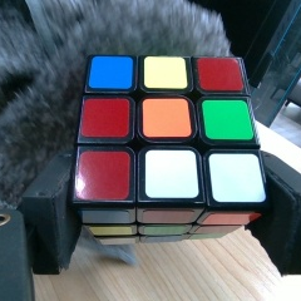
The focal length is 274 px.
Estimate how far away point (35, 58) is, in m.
0.134
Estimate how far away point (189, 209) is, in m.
0.077
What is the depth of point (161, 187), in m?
0.078
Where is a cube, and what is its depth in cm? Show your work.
Location: (166, 118)
Edge pixels: (74, 150), (259, 150)
Apparent size = 259 - 74 = 185 px
Real size ≈ 5.7 cm
Distance from the camera = focal length * real size / apparent size = 274 * 5.7 / 185 = 8.4 cm
